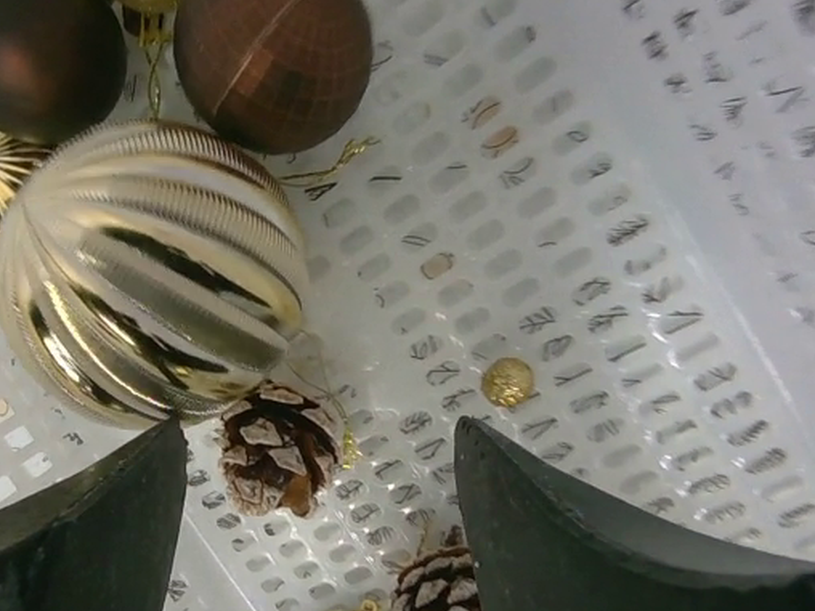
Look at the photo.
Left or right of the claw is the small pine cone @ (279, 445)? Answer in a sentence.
The small pine cone @ (279, 445) is positioned to the gripper's left.

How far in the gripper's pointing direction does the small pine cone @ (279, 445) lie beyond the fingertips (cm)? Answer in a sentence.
To be level with the small pine cone @ (279, 445), the gripper must still advance 1.2 centimetres.

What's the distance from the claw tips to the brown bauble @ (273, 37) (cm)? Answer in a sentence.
Right now, the brown bauble @ (273, 37) is 9.0 centimetres from the gripper tips.

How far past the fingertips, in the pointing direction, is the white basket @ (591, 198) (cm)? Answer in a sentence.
Measured along the approach axis, the fingertips are short of the white basket by 5.9 centimetres.

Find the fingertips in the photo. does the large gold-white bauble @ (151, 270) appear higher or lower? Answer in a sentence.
In the photo, the large gold-white bauble @ (151, 270) appears higher than the fingertips.

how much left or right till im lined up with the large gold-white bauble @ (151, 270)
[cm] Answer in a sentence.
The lateral offset of the large gold-white bauble @ (151, 270) from the gripper fingertips is 3.3 centimetres left.

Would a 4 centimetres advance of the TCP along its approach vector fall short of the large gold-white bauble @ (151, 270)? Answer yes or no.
No

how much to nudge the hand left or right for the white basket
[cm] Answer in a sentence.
The lateral offset of the white basket from the gripper fingertips is 7.4 centimetres right.

